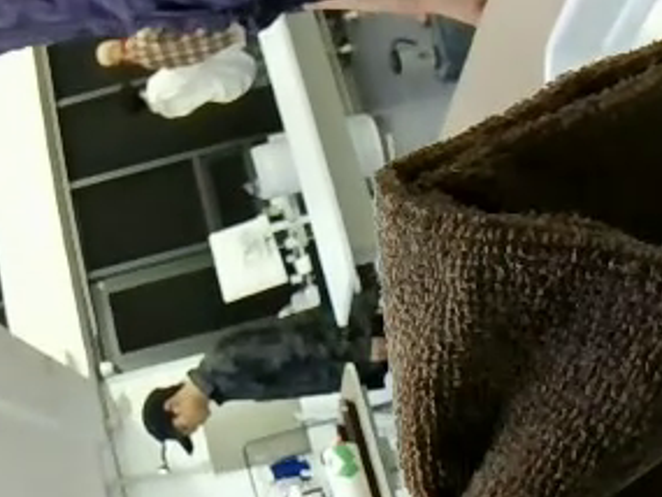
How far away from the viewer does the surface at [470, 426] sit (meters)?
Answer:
0.12 metres
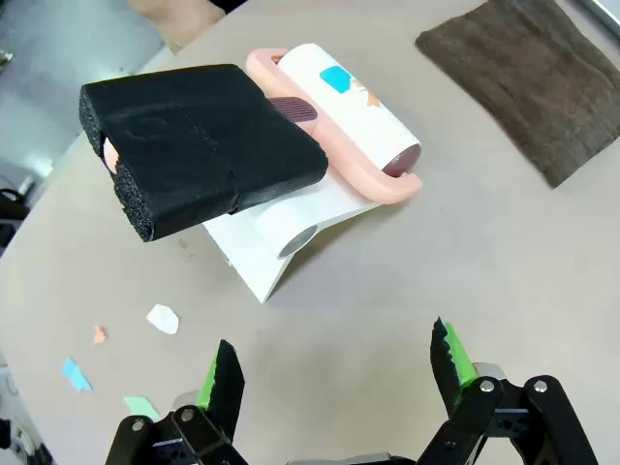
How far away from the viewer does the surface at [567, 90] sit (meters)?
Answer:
0.22 metres
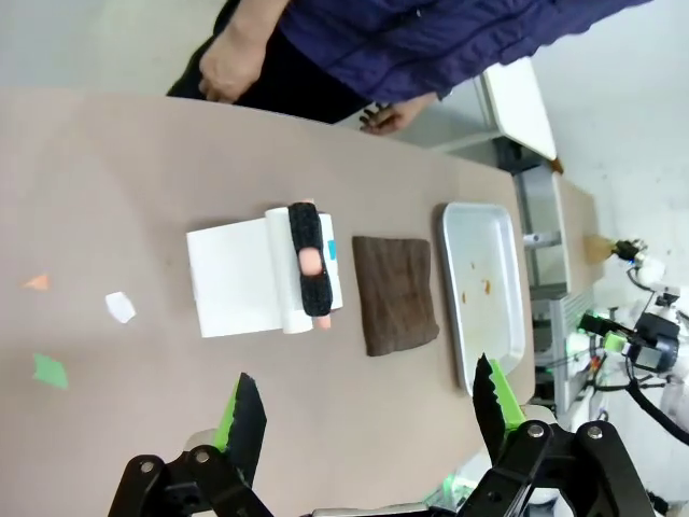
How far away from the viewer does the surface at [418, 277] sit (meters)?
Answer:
0.60 metres
